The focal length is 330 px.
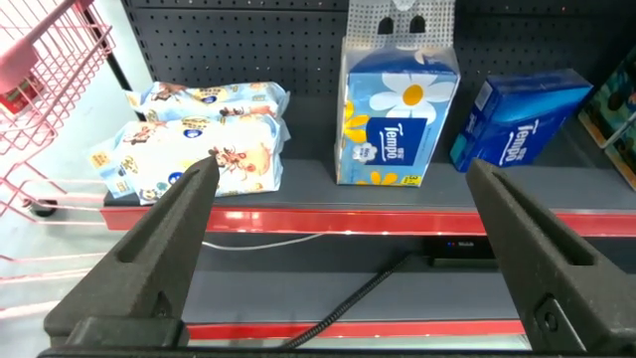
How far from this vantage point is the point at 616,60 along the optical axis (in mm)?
630

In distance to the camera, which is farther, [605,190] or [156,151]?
[605,190]

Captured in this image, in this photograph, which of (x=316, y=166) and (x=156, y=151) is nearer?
(x=156, y=151)

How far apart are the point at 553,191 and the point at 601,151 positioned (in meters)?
0.172

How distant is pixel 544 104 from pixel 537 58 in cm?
22.7

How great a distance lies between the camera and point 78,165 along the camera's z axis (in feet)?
3.602

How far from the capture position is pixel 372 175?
19.83 inches

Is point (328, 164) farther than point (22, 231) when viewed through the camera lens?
No

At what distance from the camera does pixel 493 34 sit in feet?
1.953

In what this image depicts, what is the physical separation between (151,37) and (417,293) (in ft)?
2.669

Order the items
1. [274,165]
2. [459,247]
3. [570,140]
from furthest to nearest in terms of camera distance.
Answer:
1. [459,247]
2. [570,140]
3. [274,165]

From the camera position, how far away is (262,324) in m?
0.782

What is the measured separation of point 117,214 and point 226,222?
0.534ft

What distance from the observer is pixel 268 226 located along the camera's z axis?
1.668 ft

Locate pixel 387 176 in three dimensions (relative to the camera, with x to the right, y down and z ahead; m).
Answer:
(0.105, -0.006, 0.505)

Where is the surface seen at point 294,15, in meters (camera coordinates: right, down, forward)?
(-0.042, -0.287, 0.570)

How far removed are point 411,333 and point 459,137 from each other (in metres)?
0.512

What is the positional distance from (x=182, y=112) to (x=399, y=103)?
0.319m

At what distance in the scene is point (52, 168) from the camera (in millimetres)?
1081

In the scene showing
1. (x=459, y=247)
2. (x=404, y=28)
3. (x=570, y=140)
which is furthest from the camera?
(x=459, y=247)

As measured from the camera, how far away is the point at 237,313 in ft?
2.601

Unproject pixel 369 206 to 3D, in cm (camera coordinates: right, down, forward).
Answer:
(7.7, 3.9, 50.1)

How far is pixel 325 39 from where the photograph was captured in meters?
0.601
